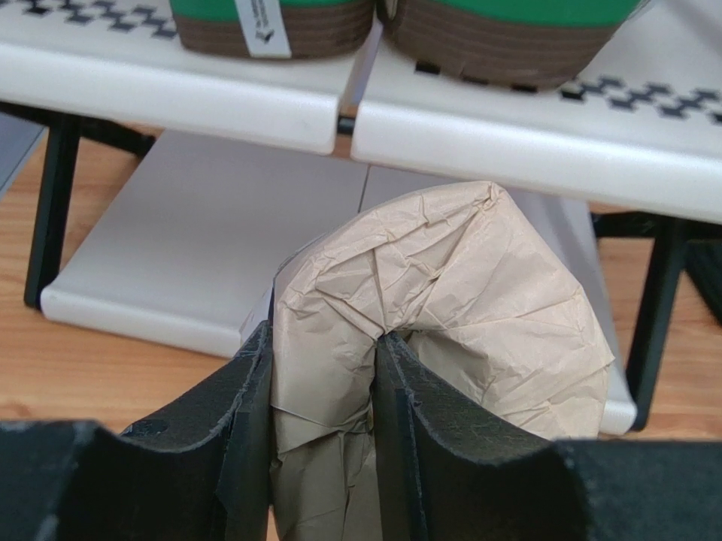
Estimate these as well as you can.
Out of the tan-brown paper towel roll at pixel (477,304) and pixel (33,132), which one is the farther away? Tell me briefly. Pixel (33,132), by depth.
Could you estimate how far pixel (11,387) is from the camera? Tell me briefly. Around 0.345 m.
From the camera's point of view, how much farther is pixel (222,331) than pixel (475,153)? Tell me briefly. It's 0.154 m farther away.
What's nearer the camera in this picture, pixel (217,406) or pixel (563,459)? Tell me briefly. Should be pixel (563,459).
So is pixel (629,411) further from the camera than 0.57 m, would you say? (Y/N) N
